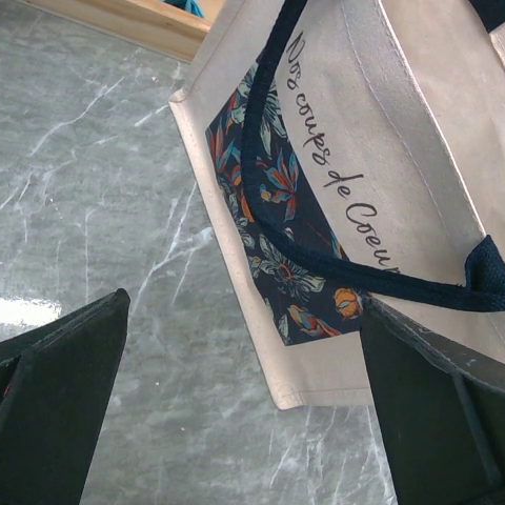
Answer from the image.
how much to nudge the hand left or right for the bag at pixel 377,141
My estimate is 0.066 m right.

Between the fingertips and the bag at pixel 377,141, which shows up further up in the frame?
The bag at pixel 377,141 is further up in the frame.

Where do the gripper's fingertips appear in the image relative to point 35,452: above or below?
In the image, the gripper's fingertips are above point 35,452.

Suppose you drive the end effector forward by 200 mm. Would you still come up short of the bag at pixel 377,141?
nope

